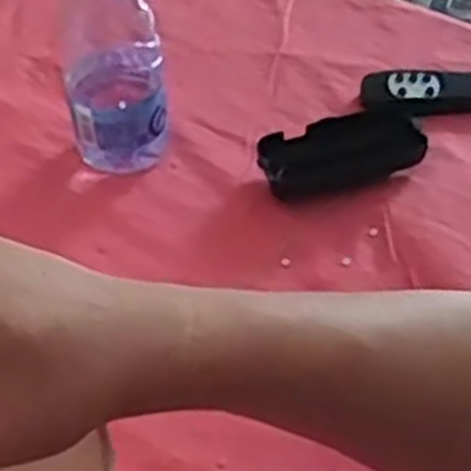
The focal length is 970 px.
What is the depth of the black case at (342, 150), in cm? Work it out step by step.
Edges: (260, 169), (426, 136)
True size ≈ 11.6 cm
Size in pixels = √((426 - 260)² + (169 - 136)²) = 169 px
Distance = focal length · true size / size in pixels = 970 · 11.6 / 169 = 66.6 cm
